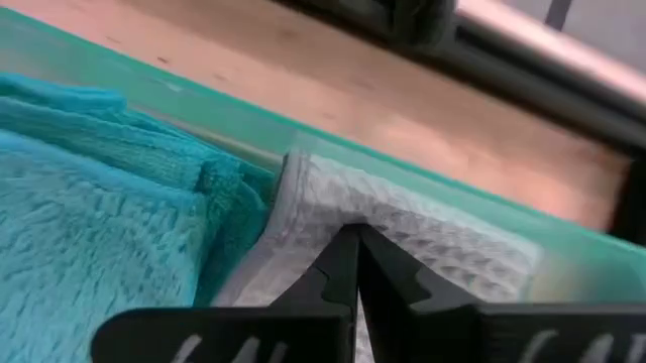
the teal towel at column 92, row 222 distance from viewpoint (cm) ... 10.2
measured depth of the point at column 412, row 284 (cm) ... 6.5
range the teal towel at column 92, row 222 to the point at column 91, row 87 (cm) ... 4.8
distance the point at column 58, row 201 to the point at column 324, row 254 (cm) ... 8.5
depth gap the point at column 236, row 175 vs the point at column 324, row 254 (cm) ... 3.1
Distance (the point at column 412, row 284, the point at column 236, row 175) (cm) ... 7.1
